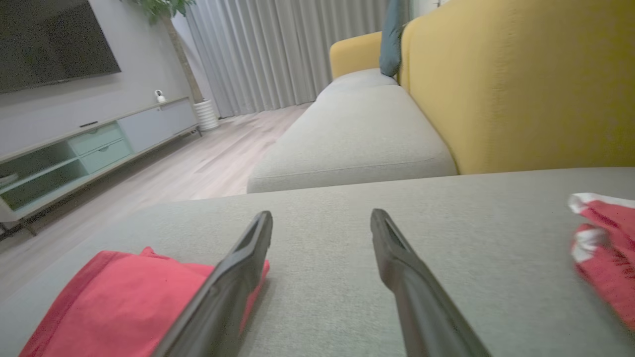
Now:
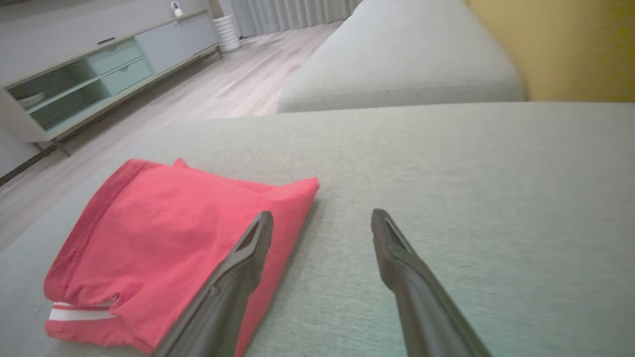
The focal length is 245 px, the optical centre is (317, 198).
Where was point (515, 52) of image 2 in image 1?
[442, 132]
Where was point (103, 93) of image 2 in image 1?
[79, 173]
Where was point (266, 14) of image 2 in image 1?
[243, 98]
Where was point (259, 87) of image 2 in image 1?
[235, 161]
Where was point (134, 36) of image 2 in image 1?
[116, 120]
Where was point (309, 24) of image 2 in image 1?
[282, 105]
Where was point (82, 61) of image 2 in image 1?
[62, 143]
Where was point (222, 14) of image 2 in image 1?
[202, 99]
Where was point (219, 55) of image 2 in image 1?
[198, 134]
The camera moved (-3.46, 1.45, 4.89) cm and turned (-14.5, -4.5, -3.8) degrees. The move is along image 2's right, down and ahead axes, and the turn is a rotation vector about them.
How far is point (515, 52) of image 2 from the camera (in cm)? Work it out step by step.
Match in image 1: (442, 132)
Lens distortion: too large to triangulate
Depth ≈ 54.9 cm
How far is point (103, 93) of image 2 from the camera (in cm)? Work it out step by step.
Match in image 1: (79, 173)
Lens distortion: too large to triangulate
Depth ≈ 178.0 cm
